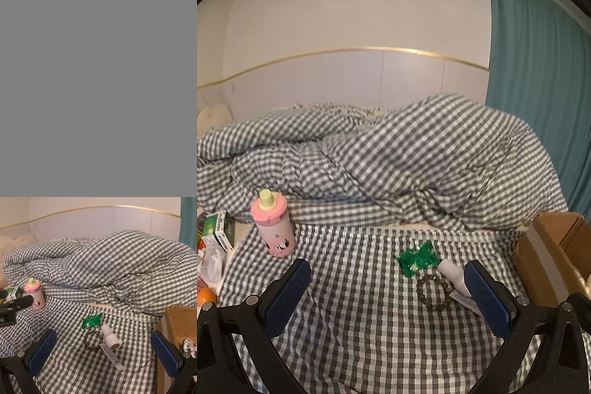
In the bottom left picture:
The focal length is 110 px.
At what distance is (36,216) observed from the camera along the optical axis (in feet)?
3.94

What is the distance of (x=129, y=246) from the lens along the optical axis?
1.271 feet

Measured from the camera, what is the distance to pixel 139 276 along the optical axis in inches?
16.66

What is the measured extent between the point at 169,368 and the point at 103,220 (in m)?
1.32

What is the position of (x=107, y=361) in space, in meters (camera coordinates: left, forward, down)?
(-0.024, 0.302, 0.201)

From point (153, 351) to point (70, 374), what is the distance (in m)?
0.27

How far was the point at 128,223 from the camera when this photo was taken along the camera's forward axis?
38.71 inches

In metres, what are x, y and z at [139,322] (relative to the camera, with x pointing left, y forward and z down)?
(-0.165, 0.422, 0.107)

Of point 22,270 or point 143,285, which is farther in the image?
point 22,270

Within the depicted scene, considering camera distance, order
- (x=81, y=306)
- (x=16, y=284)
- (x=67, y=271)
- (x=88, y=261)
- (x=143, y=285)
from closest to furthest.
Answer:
(x=143, y=285)
(x=88, y=261)
(x=67, y=271)
(x=81, y=306)
(x=16, y=284)

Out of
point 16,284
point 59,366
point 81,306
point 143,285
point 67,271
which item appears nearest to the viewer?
point 59,366

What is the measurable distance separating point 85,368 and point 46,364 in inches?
5.02

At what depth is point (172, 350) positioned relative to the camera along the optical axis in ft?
0.23

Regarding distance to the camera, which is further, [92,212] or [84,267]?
[92,212]

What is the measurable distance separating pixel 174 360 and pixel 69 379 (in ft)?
1.00

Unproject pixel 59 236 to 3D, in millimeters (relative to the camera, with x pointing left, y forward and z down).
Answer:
(524, 1292, -779)

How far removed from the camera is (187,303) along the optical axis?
1.179 ft

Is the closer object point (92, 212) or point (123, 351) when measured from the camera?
point (123, 351)

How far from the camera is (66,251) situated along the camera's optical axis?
1.978 feet

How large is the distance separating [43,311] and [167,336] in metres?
0.53

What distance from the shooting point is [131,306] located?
0.47 meters

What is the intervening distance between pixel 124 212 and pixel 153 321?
110.1 centimetres

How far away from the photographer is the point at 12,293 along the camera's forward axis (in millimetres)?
514
